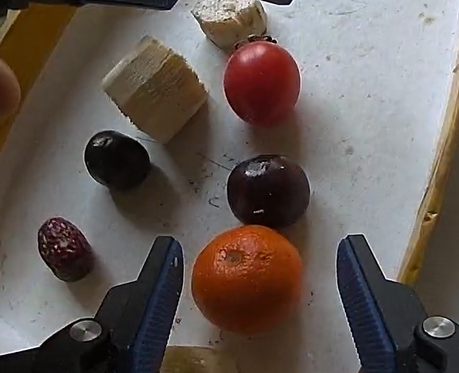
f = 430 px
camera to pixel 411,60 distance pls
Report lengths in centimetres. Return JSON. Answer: {"estimate_cm": 16.1}
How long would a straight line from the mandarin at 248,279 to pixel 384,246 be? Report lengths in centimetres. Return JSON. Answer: {"estimate_cm": 5.2}
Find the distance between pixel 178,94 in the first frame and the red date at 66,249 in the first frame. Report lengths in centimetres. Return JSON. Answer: {"estimate_cm": 7.5}
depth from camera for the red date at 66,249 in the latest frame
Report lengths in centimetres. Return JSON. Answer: {"estimate_cm": 16.1}
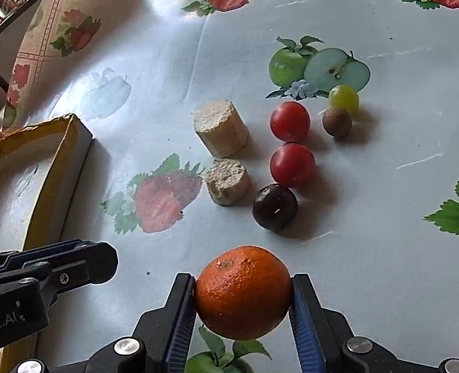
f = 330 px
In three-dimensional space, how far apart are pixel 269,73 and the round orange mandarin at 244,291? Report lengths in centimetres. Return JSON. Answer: {"estimate_cm": 23.7}
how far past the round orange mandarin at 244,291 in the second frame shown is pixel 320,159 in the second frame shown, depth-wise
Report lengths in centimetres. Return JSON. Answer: {"estimate_cm": 12.6}
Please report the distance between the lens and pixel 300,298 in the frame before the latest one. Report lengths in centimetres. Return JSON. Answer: {"estimate_cm": 14.5}
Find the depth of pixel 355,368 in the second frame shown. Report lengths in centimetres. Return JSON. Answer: {"estimate_cm": 6.6}
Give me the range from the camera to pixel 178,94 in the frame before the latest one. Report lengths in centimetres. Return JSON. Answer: {"estimate_cm": 16.1}
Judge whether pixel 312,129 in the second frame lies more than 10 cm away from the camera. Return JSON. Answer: {"estimate": true}
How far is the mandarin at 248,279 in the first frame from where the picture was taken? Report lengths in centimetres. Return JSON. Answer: {"estimate_cm": 12.4}
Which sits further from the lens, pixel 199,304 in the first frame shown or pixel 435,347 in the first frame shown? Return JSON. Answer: {"estimate": "pixel 199,304 in the first frame shown"}
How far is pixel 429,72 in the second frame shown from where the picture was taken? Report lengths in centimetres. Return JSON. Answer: {"estimate_cm": 23.1}
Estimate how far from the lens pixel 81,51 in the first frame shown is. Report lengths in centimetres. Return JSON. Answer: {"estimate_cm": 21.5}
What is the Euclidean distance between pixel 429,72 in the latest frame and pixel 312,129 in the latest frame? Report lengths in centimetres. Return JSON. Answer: {"estimate_cm": 11.6}
